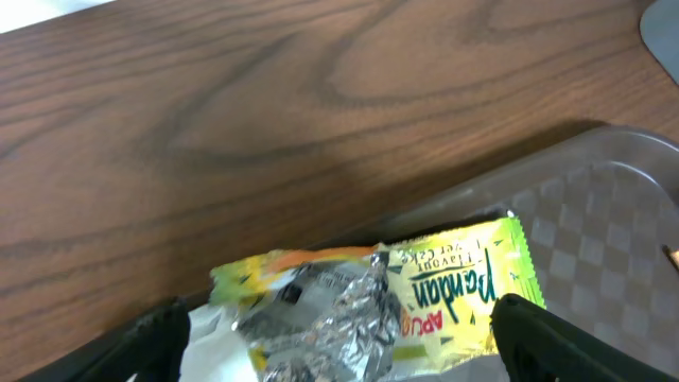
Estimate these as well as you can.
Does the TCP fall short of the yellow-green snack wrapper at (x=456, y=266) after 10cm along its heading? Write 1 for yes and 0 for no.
0
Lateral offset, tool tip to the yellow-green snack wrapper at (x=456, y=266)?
5.3cm right
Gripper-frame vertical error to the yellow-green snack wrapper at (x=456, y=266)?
2.7cm down
